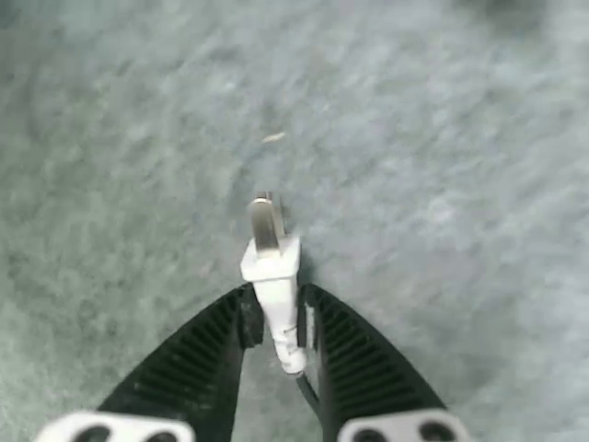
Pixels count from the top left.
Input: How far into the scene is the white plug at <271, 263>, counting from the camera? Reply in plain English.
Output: From where the picture was taken, the white plug at <271, 263> is about 11.2 cm away.
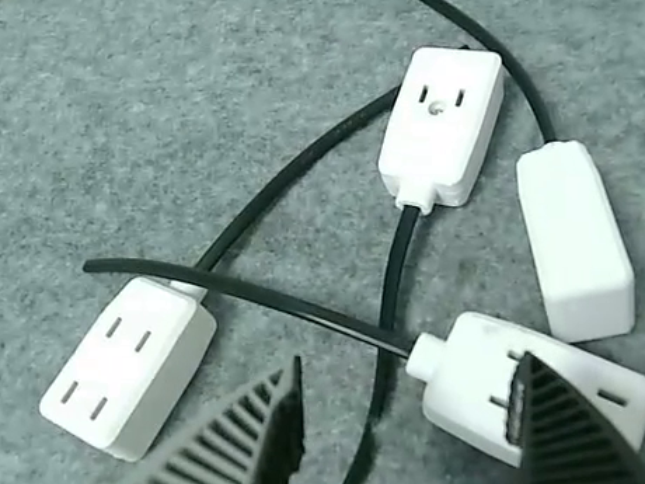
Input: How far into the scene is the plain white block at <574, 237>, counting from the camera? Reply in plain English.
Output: From where the picture was taken, the plain white block at <574, 237> is about 15.3 cm away.
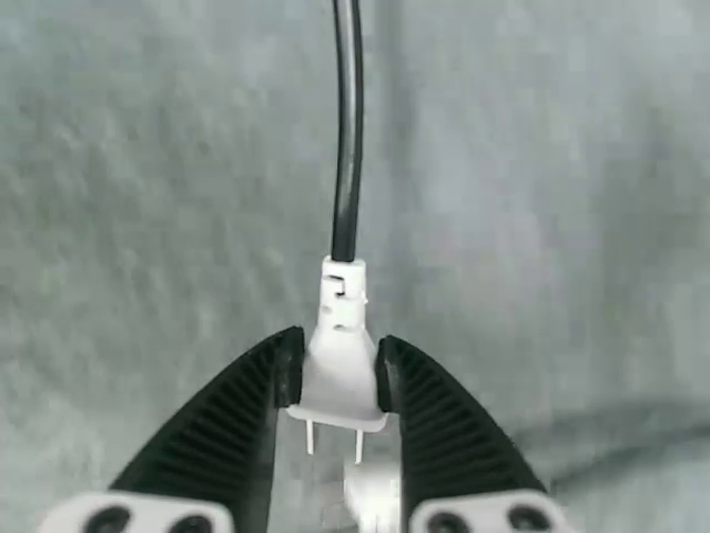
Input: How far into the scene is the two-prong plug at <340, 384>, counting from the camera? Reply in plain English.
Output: From where the picture was taken, the two-prong plug at <340, 384> is about 11.7 cm away.
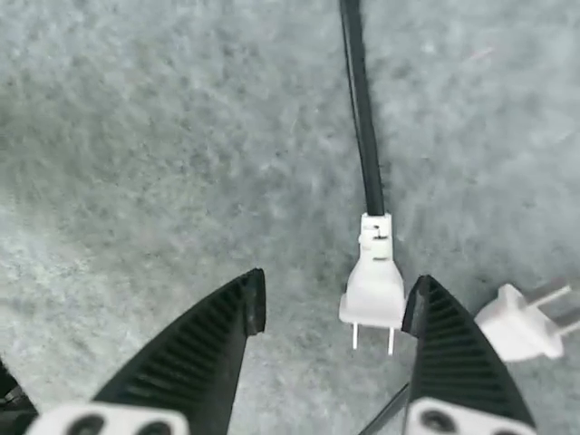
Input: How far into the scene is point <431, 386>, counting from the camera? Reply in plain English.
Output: From where the picture was taken, point <431, 386> is about 8.4 cm away.
